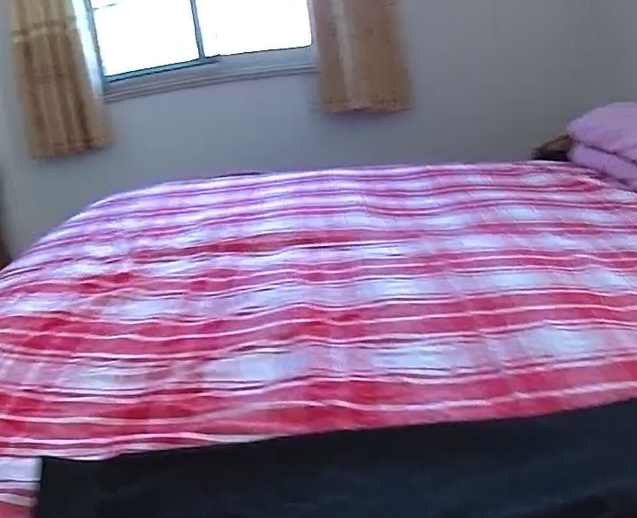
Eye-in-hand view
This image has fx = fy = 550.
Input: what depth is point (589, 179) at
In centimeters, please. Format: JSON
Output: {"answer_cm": 132.3}
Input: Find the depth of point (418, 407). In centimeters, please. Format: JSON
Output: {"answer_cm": 45.9}
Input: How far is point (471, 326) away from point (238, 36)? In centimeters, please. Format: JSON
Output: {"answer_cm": 206.0}
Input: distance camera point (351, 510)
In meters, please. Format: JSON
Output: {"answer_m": 0.335}
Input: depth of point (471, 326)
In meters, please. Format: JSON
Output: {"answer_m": 0.596}
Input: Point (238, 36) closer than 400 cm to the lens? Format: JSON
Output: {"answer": true}
